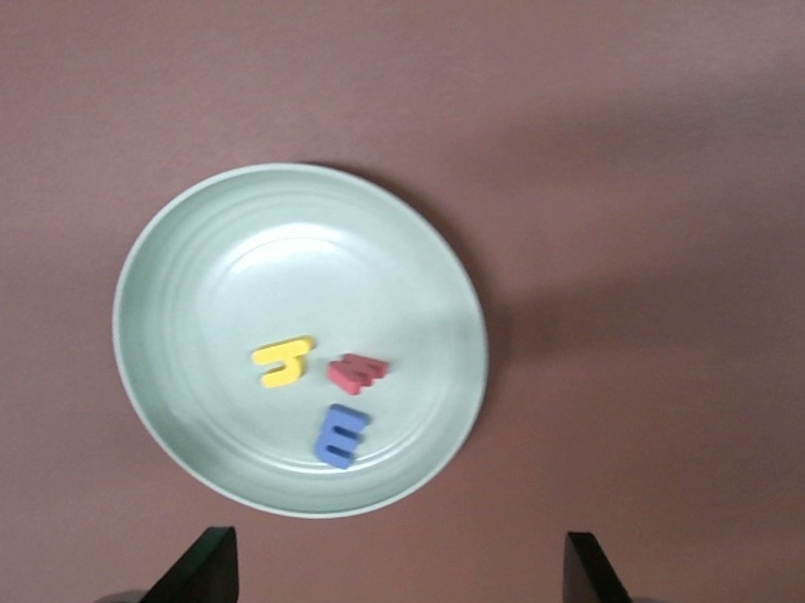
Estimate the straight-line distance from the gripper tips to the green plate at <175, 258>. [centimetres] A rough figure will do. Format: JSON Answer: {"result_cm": 21}
